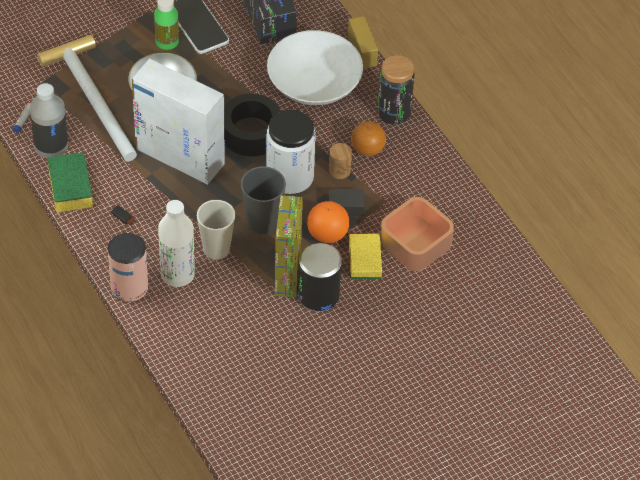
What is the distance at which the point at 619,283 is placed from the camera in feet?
16.108

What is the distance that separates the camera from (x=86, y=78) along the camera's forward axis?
13.859 ft

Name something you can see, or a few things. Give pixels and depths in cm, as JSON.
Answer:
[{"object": "cup", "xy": [216, 228], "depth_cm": 401.3}, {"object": "bowl", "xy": [315, 67], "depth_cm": 428.5}]

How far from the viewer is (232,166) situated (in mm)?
4138

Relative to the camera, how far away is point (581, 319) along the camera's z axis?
12.965 feet

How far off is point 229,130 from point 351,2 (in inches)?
52.77

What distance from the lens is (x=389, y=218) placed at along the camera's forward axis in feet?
13.174

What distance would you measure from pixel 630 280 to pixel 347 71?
994mm

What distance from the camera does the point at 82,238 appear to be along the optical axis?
13.221 feet

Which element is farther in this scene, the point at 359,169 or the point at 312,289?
the point at 359,169

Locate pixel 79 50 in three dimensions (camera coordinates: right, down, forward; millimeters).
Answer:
(-459, -362, 4278)

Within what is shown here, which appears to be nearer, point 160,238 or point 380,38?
point 160,238

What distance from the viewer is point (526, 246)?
159.27 inches

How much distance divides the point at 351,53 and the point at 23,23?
25.26 inches

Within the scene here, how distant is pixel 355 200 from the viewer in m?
4.064

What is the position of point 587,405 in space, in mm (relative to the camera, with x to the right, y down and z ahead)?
(459, 284, 3843)

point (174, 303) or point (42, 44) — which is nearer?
point (174, 303)

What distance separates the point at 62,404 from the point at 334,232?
0.961 m
